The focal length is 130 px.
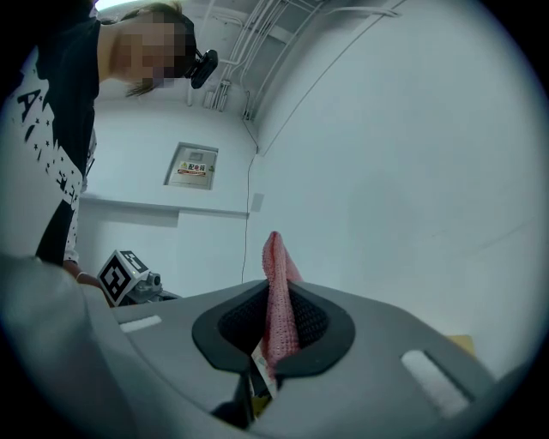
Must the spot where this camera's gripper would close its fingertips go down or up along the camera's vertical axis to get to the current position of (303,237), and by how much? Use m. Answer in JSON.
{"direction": "down", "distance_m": 0.063}

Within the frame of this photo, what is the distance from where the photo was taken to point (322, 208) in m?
0.602

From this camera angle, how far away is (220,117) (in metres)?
1.487

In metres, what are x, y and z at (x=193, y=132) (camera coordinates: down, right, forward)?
(-1.004, -0.986, 1.231)

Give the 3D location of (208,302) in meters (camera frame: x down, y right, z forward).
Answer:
(0.049, -0.038, 0.060)

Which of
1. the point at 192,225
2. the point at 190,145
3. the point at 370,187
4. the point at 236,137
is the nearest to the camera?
the point at 370,187

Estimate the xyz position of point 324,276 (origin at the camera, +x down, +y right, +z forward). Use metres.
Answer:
(0.278, 0.225, 0.545)

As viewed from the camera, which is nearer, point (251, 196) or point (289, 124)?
point (289, 124)

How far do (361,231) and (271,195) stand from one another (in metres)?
0.806

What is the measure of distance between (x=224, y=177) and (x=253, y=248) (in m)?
0.788

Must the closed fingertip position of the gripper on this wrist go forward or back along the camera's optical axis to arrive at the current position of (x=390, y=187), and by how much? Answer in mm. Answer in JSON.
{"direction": "forward", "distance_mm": 227}

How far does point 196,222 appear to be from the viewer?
3.474ft

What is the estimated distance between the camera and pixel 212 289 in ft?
3.171

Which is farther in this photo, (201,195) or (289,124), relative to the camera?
(201,195)

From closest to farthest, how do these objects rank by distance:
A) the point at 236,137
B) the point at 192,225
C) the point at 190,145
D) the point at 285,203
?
the point at 285,203, the point at 192,225, the point at 190,145, the point at 236,137

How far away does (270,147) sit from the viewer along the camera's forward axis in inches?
48.67

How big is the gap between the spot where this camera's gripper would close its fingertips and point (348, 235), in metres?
0.466

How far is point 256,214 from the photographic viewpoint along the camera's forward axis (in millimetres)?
1293

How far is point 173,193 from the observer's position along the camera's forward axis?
979mm

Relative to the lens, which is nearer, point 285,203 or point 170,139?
point 285,203

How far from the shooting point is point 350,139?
472mm

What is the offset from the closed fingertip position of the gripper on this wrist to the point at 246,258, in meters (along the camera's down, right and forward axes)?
(0.349, -0.273, 1.074)

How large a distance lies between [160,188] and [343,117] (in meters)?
1.456

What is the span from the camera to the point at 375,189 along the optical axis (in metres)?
0.382

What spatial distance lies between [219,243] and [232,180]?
2.155 ft

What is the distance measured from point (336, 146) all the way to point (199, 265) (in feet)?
4.227

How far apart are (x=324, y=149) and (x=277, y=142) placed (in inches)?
25.94
